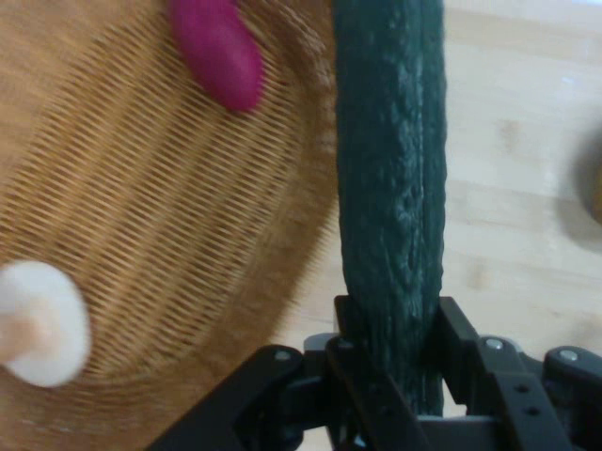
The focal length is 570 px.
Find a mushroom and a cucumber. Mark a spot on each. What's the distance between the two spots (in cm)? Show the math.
Mushroom: pixel (38, 324), depth ≈ 36.3 cm
Cucumber: pixel (390, 188), depth ≈ 14.6 cm
Gap across the image ≈ 20.3 cm
Depth gap = 36.3 - 14.6 = 21.7 cm
Total distance = √(gap across the image² + depth gap²) = √(20.3² + 21.7²) = 29.7 cm
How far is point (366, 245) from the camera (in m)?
0.152
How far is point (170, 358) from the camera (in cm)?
37.7
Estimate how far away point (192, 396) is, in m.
0.366
